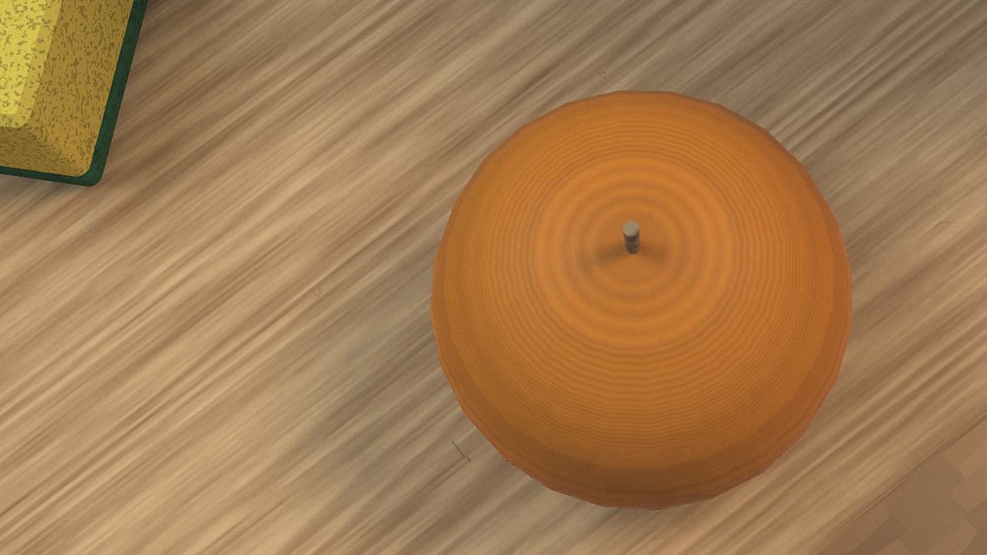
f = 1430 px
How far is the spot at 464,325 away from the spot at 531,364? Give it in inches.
0.6 inches.
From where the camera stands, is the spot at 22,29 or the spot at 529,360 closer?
The spot at 529,360.
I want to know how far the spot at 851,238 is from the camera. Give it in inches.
11.6 inches.
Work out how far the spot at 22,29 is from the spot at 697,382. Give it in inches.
6.1 inches.
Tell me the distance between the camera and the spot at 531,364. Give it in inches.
9.1 inches.
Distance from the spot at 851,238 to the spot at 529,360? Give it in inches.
3.8 inches.
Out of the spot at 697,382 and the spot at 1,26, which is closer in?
The spot at 697,382.
